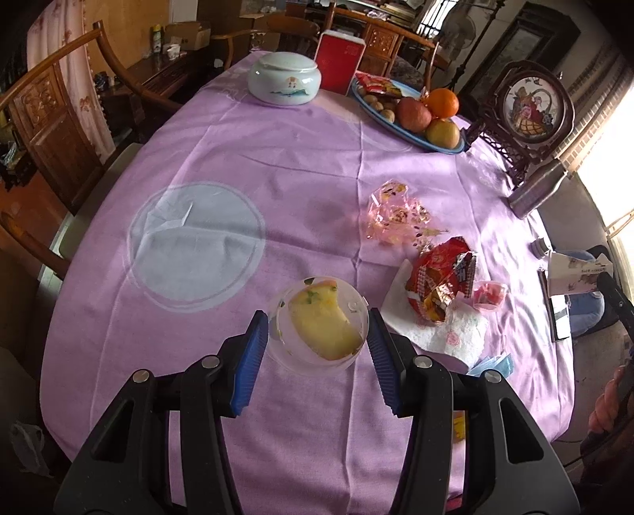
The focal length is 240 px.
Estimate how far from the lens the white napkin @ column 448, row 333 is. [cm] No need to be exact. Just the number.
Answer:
25
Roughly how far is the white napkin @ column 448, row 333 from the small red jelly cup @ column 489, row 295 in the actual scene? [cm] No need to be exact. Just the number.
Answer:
8
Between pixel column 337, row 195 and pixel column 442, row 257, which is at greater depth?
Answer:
pixel column 337, row 195
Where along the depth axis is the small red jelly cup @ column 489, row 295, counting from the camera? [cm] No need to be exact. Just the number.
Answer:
26
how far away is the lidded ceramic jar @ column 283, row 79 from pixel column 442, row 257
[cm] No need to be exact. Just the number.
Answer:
37
